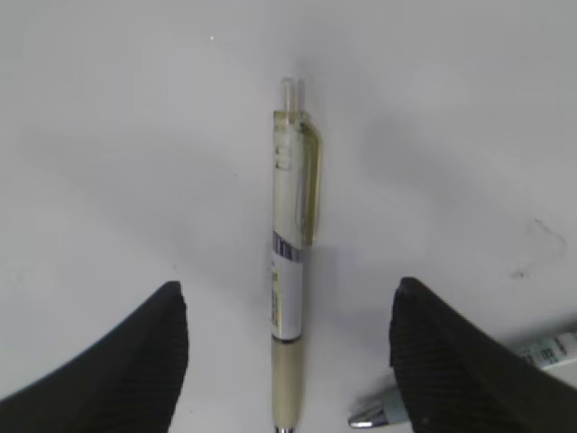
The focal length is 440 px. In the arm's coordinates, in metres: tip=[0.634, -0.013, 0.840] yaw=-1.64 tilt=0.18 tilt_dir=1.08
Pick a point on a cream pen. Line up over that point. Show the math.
Cream pen: pixel (291, 270)
Spot straight below the gripper: (301, 231)
Gap right in the image ≈ -0.003 m
Gap up in the image ≈ -0.014 m
Image right, in the arm's axes = (cos(yaw), sin(yaw)) = (cos(-1.64), sin(-1.64)) = (-0.069, -0.998)
Image up, in the arm's axes = (-sin(yaw), cos(yaw)) = (0.998, -0.069)
Move = gap right * image right + gap up * image up = -0.003 * (-0.069, -0.998) + (-0.014) * (0.998, -0.069) = (-0.014, 0.004) m
Target = tip + move = (0.634, -0.013) + (-0.014, 0.004) = (0.620, -0.009) m
Distance to move = sqrt((-0.014)^2 + 0.004^2) = 0.015 m
Lined up before the move (within 0.02 m)? 0.015 < 0.02, so yes
